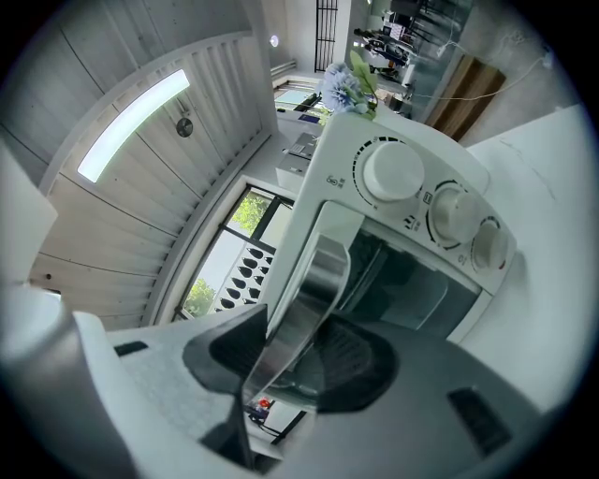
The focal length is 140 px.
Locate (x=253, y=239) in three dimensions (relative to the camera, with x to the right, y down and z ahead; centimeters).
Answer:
(-64.1, 1.7, 221.3)

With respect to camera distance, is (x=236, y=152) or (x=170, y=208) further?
(x=236, y=152)

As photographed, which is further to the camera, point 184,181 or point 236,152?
point 236,152

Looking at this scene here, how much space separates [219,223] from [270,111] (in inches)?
91.65

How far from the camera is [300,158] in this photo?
70.43 inches

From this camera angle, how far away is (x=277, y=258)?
0.396 ft

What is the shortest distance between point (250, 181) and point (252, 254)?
4.395 feet

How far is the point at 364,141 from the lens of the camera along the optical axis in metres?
0.081

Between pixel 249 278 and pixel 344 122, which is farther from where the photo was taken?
pixel 249 278

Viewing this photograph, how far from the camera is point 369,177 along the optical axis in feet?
0.263

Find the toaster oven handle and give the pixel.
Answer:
(314, 281)

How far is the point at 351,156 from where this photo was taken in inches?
3.36

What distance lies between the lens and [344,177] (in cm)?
9.0

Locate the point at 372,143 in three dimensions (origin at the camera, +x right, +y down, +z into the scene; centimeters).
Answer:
(5.5, -6.6, 8.0)

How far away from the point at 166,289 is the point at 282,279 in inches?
104.83

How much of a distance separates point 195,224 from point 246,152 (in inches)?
63.01

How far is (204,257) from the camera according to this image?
2216 mm

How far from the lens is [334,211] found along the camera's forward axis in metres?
0.103
